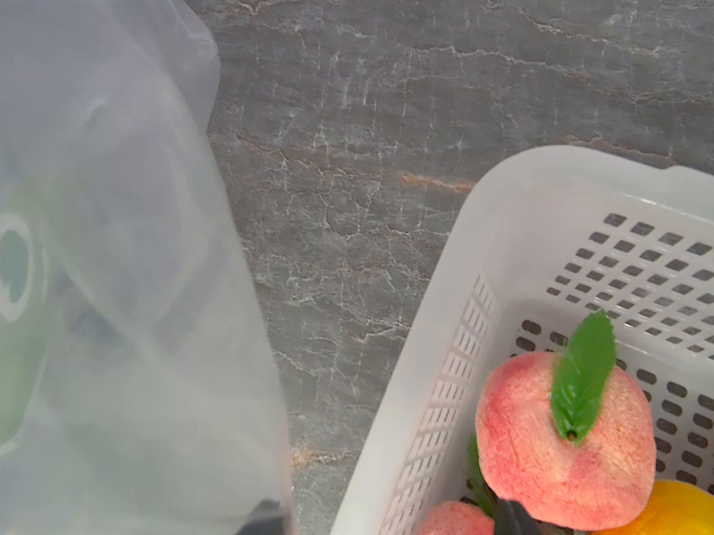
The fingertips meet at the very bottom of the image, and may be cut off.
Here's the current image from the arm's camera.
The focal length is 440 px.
The lateral shift required before the jaws line up with the white perforated basket at [501, 191] is 4.1 centimetres right.
